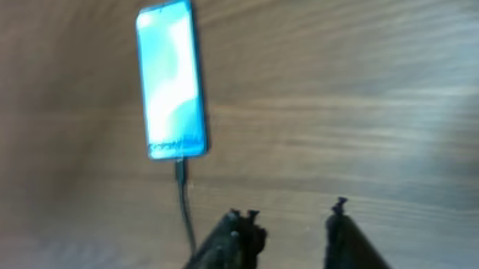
- Tell me the distance from the viewpoint to the phone at column 175, row 120.
[a] 20.7cm
[b] 40.4cm
- b
- Whats the length of the phone at column 175, row 120
[a] 16.0cm
[b] 33.6cm
- a
